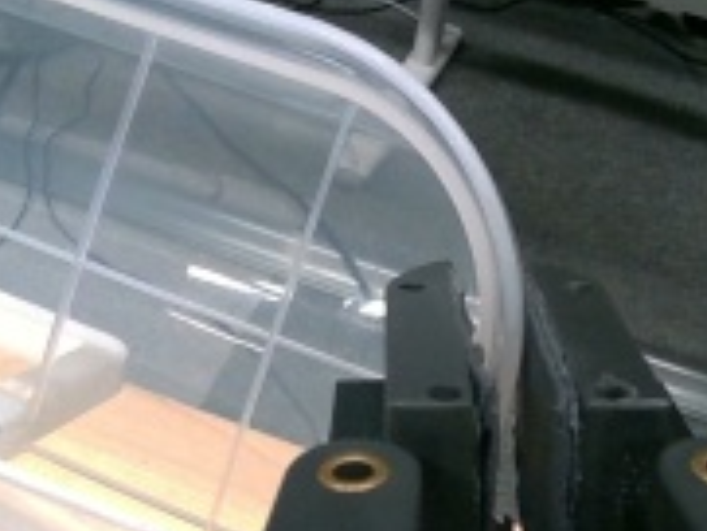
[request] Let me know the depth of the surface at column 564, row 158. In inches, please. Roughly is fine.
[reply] 59in or so.
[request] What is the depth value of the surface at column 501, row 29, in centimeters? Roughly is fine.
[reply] Close to 175cm.
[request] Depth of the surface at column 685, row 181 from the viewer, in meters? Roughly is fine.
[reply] Its depth is about 1.48m.
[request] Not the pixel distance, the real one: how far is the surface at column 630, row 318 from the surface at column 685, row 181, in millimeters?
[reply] Close to 358mm.
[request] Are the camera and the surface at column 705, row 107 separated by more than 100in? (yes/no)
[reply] no
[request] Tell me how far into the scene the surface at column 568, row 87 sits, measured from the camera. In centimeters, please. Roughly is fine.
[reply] Somewhere near 164cm.
